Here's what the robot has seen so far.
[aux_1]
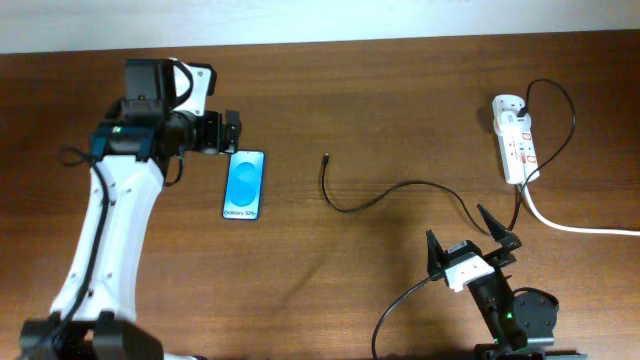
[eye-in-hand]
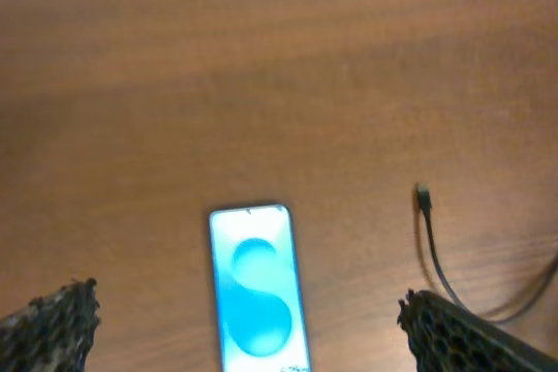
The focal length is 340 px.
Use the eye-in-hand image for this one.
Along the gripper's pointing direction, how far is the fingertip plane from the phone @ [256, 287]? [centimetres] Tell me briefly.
Approximately 16.1 centimetres.

